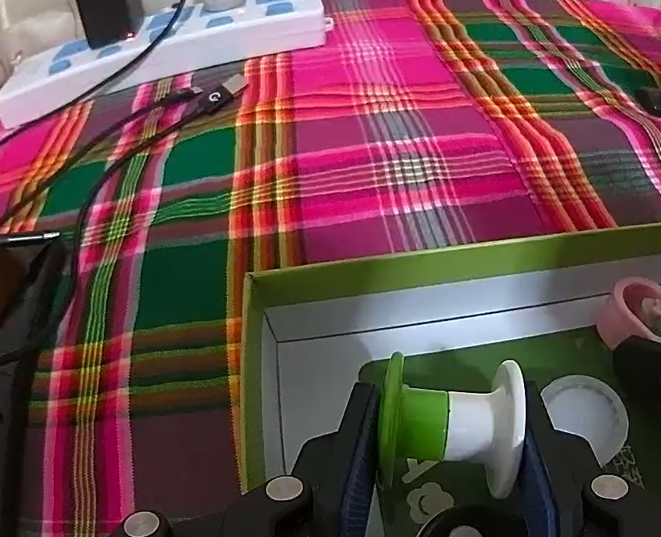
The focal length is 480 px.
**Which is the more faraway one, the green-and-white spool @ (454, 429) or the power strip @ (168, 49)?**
The farther one is the power strip.

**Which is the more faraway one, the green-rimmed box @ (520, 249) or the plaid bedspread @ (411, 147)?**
The farther one is the plaid bedspread.

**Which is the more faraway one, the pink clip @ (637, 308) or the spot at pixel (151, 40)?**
The farther one is the spot at pixel (151, 40).

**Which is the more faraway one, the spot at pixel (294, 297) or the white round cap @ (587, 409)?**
The farther one is the spot at pixel (294, 297).

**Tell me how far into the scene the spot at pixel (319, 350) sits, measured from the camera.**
The camera is 15.1 cm from the spot at pixel (319, 350).

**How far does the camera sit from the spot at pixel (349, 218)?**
Maybe 18.9 cm.

